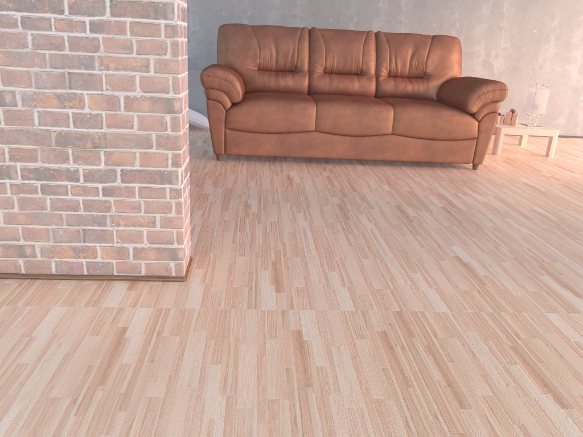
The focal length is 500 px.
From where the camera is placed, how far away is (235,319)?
5.29 ft

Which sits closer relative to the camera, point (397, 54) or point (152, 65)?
point (152, 65)

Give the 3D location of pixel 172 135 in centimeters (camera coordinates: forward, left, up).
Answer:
(167, 39, 28)

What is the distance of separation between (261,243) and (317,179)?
3.90 feet

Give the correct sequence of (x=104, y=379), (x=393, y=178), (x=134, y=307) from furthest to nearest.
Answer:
(x=393, y=178) → (x=134, y=307) → (x=104, y=379)

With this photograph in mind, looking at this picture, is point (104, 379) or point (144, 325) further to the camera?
point (144, 325)

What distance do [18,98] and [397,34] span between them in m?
3.37

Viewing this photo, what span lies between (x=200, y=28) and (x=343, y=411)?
4508 mm

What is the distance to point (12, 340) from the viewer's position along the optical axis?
4.74 ft

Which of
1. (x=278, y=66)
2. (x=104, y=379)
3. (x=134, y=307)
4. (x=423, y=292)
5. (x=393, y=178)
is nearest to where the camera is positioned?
(x=104, y=379)

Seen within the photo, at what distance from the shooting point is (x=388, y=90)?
4.13 m

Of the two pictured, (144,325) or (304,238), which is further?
(304,238)

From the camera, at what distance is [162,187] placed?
1.72m

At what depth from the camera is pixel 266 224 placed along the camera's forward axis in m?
2.46

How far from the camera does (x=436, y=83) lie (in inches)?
165

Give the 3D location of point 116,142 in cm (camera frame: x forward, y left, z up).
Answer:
(166, 57, 25)

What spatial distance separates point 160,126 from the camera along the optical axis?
165cm

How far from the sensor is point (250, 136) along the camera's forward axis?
142 inches

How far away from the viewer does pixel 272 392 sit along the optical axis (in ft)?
4.23

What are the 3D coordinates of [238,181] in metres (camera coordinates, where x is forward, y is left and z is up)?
(3.16, 0.33, 0.23)

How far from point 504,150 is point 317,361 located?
3.86 meters

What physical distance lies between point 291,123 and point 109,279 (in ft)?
6.77

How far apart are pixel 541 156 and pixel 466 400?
3770 mm
